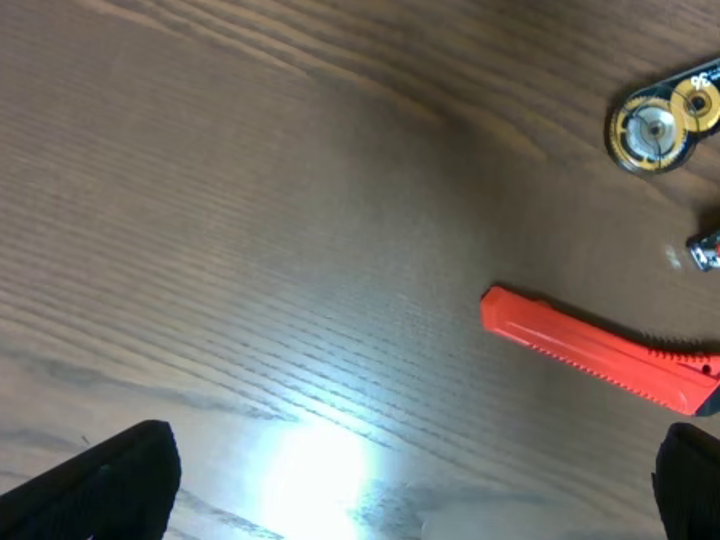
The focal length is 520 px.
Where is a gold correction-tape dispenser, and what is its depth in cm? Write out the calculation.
Pixel: (674, 112)
Edges: (674, 75), (700, 139)
Apparent size = sqrt((700 - 674)^2 + (139 - 75)^2) = 69 px
Real size ≈ 3.7 cm
Distance from the camera = focal length * real size / apparent size = 520 * 3.7 / 69 = 27.9 cm
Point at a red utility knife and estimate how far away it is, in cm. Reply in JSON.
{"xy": [691, 383], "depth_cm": 28.1}
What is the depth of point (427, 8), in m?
0.286
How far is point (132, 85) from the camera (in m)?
0.283
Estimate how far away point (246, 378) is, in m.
0.289
